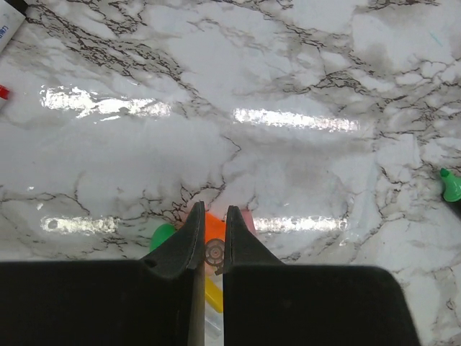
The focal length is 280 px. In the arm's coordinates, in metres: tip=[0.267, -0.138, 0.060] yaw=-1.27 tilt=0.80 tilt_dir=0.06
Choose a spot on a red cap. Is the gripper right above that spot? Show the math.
Red cap: at (3, 91)
Going straight down, the gripper lands at: (207, 197)
Offset right in the picture ≈ -0.114 m
Offset up in the picture ≈ 0.066 m
Picture right, in the arm's axes = (cos(yaw), sin(yaw)) = (cos(-1.27), sin(-1.27)) = (0.296, -0.955)
Picture up, in the arm's axes = (-sin(yaw), cos(yaw)) = (0.955, 0.296)
Move = offset right · picture right + offset up · picture up = -0.114 · (0.296, -0.955) + 0.066 · (0.955, 0.296) = (0.029, 0.128) m
New position = tip + move = (0.267, -0.138) + (0.029, 0.128) = (0.296, -0.010) m
Distance to move = √(0.029² + 0.128²) = 0.131 m
Lined up (within 0.02 m)? 0.131 ≥ 0.02, so no
